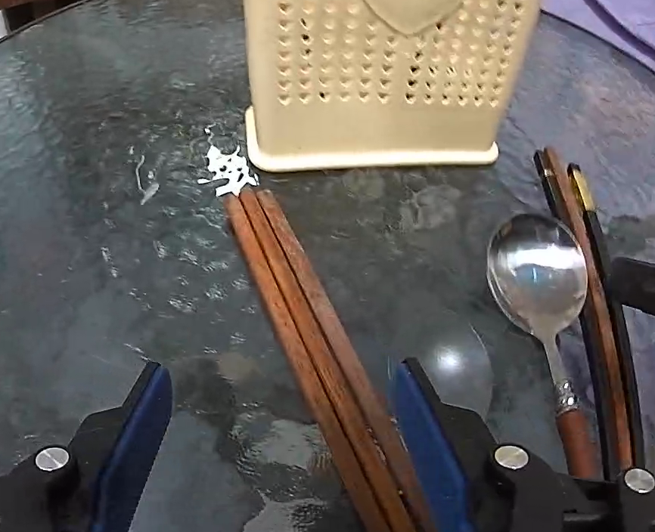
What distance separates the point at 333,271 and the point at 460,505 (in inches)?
4.86

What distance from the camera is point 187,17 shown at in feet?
1.234

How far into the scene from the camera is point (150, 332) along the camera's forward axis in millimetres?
158

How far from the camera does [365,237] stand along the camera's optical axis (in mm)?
197

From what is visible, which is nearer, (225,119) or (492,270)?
(492,270)

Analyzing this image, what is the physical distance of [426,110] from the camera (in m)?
0.208

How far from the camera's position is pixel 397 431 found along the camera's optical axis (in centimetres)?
13.7

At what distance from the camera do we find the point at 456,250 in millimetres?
196

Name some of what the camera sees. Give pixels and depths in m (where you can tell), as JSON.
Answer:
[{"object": "metal spoon", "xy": [538, 268], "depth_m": 0.163}, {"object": "black chopsticks", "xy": [602, 264]}, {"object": "brown wooden chopsticks", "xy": [315, 344], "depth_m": 0.154}]

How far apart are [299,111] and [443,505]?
6.75 inches

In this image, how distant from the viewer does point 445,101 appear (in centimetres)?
20.6

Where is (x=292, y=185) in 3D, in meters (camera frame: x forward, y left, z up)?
(0.216, 0.016, 0.038)

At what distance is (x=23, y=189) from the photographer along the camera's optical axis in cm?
20.4

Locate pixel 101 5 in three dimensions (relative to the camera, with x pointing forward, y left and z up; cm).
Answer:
(41.5, 24.8, 29.3)

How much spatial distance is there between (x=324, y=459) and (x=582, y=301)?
116 millimetres

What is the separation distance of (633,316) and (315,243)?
14.9cm

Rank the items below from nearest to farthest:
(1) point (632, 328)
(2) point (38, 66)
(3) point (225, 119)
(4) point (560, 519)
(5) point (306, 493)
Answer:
(4) point (560, 519) → (5) point (306, 493) → (1) point (632, 328) → (3) point (225, 119) → (2) point (38, 66)

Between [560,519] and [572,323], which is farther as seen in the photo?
[572,323]
